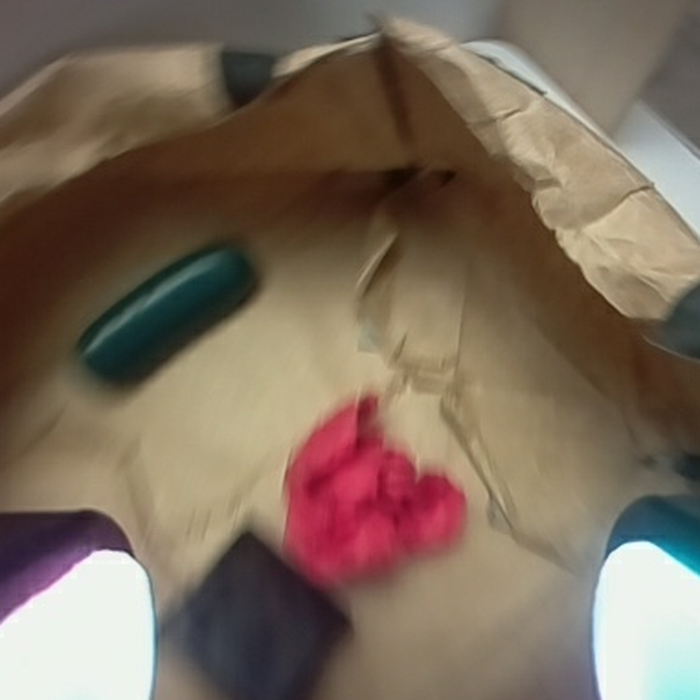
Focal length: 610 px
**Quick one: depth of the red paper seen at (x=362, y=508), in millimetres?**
181 mm.

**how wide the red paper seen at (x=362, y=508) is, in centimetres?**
4.6 cm.

